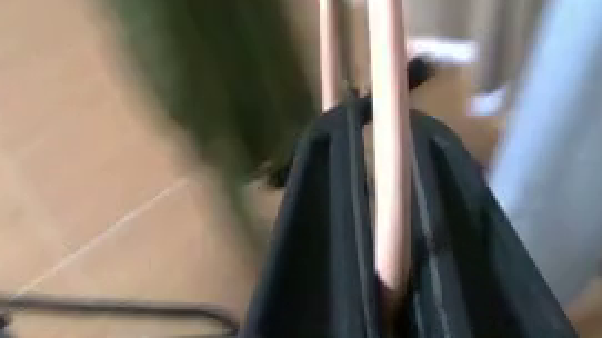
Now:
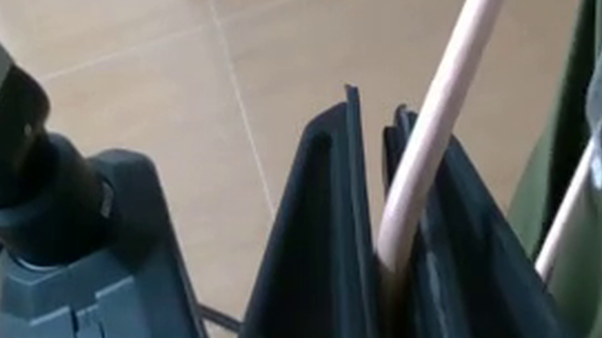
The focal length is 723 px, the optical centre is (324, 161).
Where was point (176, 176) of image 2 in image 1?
out of view
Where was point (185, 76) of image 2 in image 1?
out of view
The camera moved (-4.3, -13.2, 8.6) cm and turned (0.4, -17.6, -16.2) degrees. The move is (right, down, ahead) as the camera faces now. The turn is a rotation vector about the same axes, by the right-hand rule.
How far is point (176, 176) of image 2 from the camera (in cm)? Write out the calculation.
Match in image 1: out of view, so can't triangulate
Depth ≈ 150.2 cm
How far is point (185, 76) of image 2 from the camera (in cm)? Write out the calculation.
Match in image 1: out of view, so can't triangulate
Depth ≈ 168.1 cm
